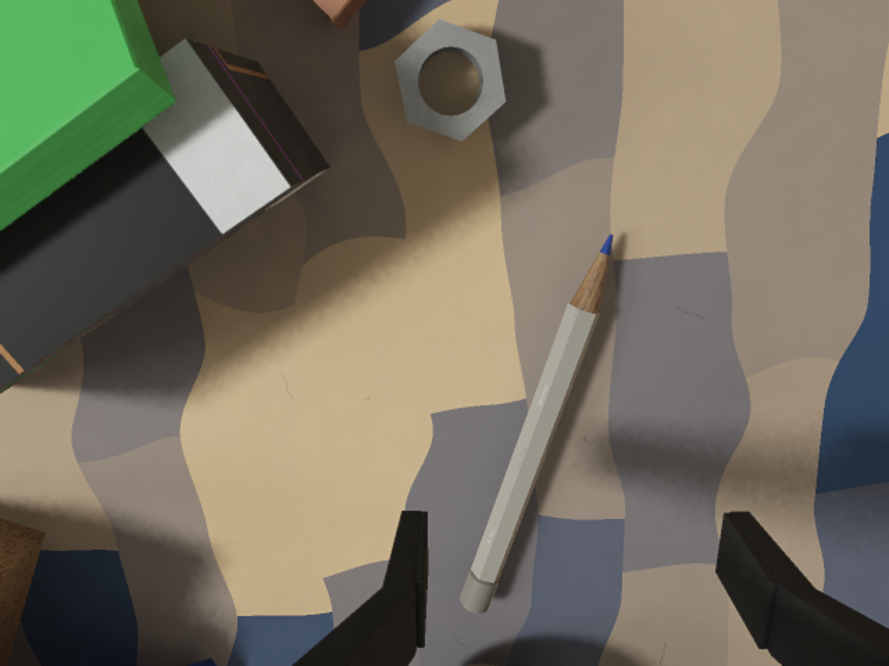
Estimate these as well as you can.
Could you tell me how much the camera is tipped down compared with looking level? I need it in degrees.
73°.
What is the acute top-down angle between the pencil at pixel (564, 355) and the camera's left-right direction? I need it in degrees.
73°.
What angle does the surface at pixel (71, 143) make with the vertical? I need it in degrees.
41°.
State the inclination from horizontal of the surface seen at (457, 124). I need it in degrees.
0°.
